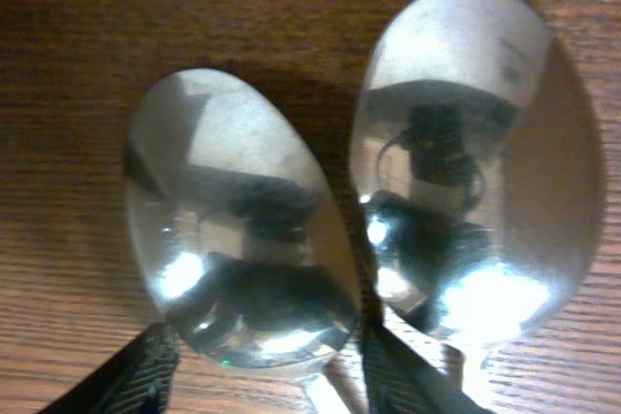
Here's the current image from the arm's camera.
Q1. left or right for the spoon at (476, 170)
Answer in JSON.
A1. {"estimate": "right"}

